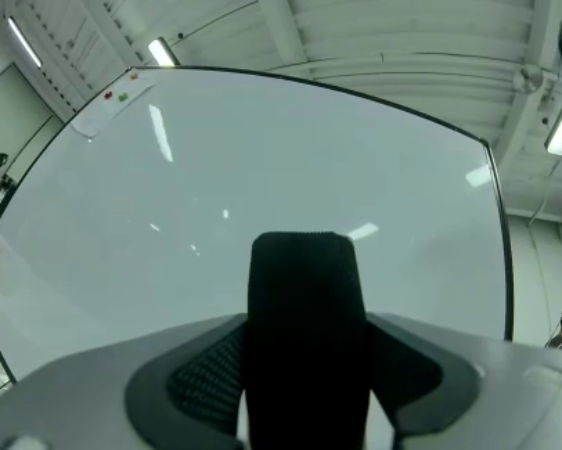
(1) Is there a whiteboard in this image? Return JSON.
Solution: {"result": true}
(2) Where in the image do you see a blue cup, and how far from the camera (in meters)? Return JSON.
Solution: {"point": null, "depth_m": null}
(3) What is the distance between the camera and pixel <451, 96> (meters)? Return JSON.
Solution: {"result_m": 0.989}
(4) Give me the range from the camera to pixel <450, 87>. (Unit: meters) Return JSON.
Solution: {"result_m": 0.949}
